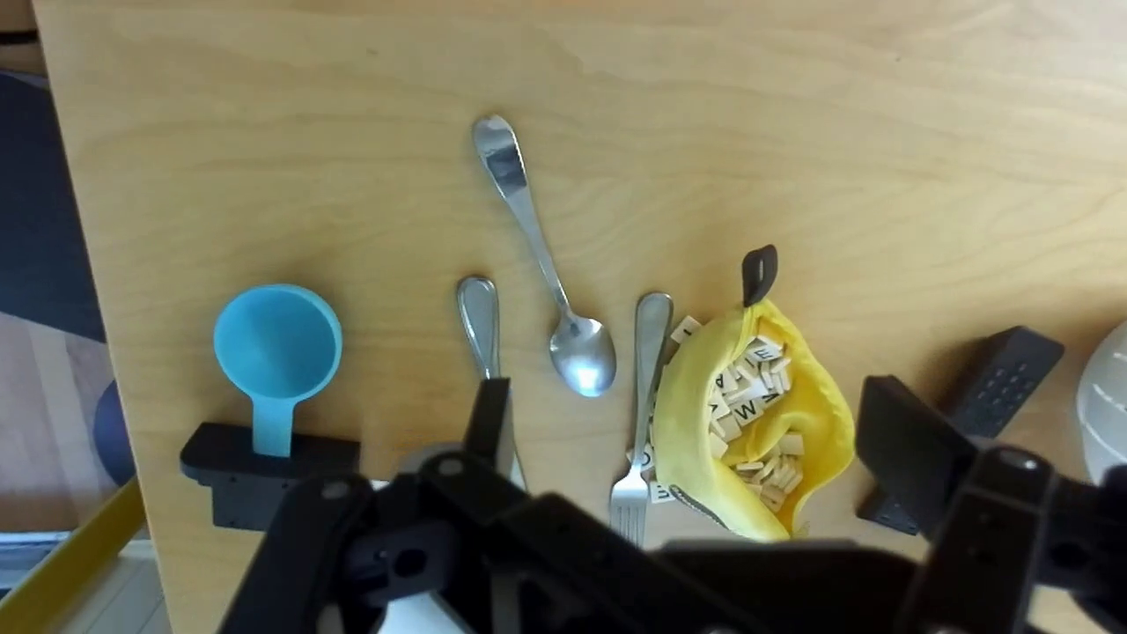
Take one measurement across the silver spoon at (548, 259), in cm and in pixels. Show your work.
Physical size ≈ 19.3 cm
Edge pixels: (496, 115), (598, 395)
Apparent size = √((598 - 496)² + (395 - 115)²) = 298 px
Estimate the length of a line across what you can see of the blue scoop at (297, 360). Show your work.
Physical size ≈ 6.7 cm
Edge pixels: (236, 385), (341, 343)
Apparent size = √((341 - 236)² + (385 - 343)²) = 113 px
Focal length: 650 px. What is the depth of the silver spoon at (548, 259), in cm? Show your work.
Depth = focal length × physical size / apparent size = 650 × 19.3 / 298 = 42.1 cm
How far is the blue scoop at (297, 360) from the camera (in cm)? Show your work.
Depth = focal length × physical size / apparent size = 650 × 6.7 / 113 = 38.5 cm
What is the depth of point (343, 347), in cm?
42.4
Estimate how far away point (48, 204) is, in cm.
109.1
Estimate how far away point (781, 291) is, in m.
0.435
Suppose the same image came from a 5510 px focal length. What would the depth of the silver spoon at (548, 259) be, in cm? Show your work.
Depth = focal length × physical size / apparent size = 5510 × 19.3 / 298 = 356.9 cm
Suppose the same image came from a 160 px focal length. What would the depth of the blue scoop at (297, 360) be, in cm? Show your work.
Depth = focal length × physical size / apparent size = 160 × 6.7 / 113 = 9.5 cm
